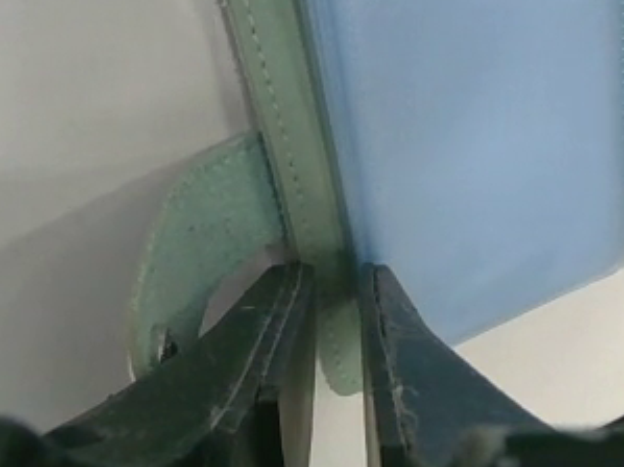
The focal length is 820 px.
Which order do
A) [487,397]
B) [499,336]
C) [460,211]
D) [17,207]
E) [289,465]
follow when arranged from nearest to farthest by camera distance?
[487,397], [289,465], [17,207], [460,211], [499,336]

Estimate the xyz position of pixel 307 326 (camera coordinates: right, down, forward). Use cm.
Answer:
(-0.1, 1.5, 13.3)

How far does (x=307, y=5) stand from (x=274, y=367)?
0.06m

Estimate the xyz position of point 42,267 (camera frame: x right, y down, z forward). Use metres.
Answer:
(-0.043, 0.005, 0.133)

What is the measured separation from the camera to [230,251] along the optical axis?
0.14 meters

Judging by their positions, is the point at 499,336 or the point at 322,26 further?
the point at 499,336

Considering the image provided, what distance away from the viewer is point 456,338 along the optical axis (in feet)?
0.53

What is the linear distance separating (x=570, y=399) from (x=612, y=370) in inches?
0.55

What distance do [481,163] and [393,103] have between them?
2.3cm

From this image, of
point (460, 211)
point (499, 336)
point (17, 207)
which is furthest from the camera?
point (499, 336)

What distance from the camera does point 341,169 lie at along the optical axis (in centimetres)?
13.8

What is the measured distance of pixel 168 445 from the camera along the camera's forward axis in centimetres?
6.9

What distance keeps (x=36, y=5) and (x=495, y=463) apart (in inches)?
4.07

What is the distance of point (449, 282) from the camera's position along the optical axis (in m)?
0.15

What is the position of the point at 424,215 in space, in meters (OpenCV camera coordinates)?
(0.020, -0.004, 0.145)

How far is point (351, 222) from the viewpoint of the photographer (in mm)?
143

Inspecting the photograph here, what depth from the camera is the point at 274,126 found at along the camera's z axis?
0.13 meters

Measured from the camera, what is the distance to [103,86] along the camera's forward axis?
12.4 cm

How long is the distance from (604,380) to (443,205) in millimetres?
93

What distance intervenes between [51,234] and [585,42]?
9.8 centimetres

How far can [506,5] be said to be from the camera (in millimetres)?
133

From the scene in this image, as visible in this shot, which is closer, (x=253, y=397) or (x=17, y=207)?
(x=253, y=397)

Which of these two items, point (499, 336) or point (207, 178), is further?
point (499, 336)
